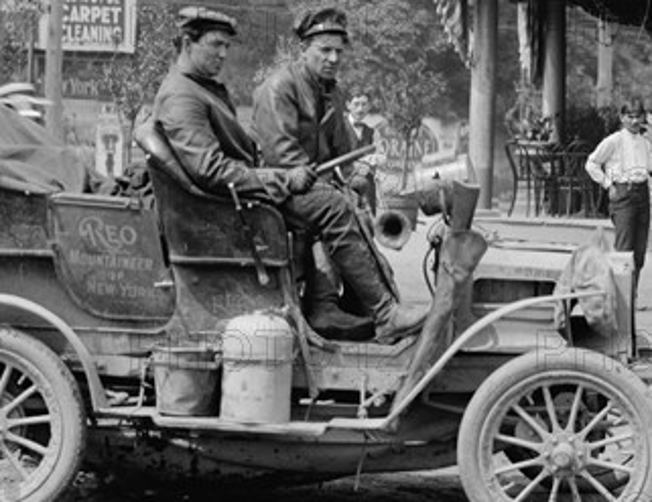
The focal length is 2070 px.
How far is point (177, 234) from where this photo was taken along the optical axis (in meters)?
8.25

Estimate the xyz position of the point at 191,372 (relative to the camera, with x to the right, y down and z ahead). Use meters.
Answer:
(-0.53, 0.48, 8.15)

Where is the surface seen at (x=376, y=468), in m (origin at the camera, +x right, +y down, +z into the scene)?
(0.20, 0.87, 8.31)

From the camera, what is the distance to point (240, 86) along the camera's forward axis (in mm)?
52669

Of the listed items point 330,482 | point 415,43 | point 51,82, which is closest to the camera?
point 330,482

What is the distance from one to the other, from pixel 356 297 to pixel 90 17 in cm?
4605

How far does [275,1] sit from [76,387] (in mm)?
47203

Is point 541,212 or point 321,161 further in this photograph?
point 541,212

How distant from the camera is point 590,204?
25.1 meters

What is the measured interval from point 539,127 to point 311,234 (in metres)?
17.9

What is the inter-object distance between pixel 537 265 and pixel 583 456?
88 cm

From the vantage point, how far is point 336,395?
8.37 m

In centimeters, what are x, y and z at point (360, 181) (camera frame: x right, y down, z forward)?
(15, -30, 895)

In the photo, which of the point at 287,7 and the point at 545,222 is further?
the point at 287,7

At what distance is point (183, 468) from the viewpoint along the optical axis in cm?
842

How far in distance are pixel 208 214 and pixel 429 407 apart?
117cm

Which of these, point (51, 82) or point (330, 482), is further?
point (51, 82)

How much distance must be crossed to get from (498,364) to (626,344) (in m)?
0.52

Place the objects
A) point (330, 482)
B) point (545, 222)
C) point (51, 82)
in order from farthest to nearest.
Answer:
point (51, 82), point (545, 222), point (330, 482)

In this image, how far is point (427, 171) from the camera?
821 cm

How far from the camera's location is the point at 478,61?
25.8m

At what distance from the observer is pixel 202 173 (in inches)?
317

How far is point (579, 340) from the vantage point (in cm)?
831
